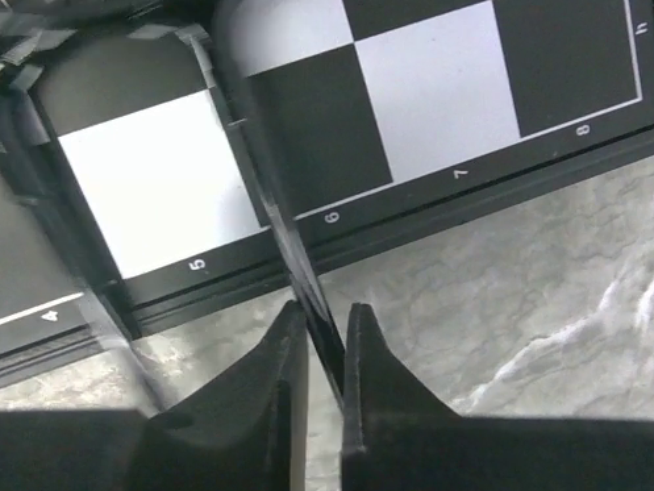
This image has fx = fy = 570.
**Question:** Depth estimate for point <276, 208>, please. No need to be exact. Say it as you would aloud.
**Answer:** One hundred thirty-nine millimetres

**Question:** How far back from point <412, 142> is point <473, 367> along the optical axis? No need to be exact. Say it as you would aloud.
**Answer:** Forty-three millimetres

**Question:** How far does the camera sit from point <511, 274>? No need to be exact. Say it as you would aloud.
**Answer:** One hundred seventy-nine millimetres

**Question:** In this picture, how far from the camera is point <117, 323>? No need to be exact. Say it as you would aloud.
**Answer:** One hundred forty-four millimetres

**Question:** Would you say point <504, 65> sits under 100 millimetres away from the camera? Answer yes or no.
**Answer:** No

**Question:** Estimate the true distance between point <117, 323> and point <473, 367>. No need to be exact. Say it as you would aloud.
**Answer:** One hundred eleven millimetres

